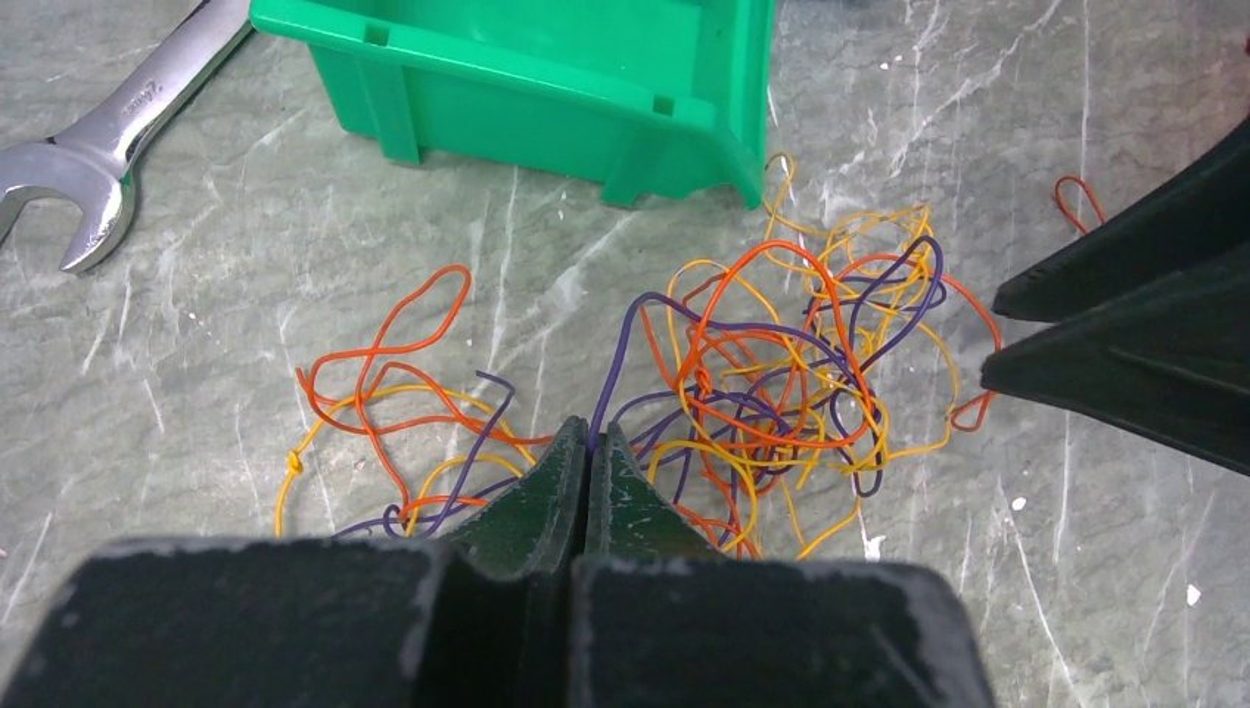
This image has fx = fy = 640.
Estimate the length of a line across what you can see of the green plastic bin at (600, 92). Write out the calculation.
Real size ≈ 16.8 cm
Edge pixels: (332, 103), (765, 103)
Size in the image = 765 - 332 = 433 px
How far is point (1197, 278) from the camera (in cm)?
15.8
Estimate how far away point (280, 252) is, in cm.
24.6
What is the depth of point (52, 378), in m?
0.222
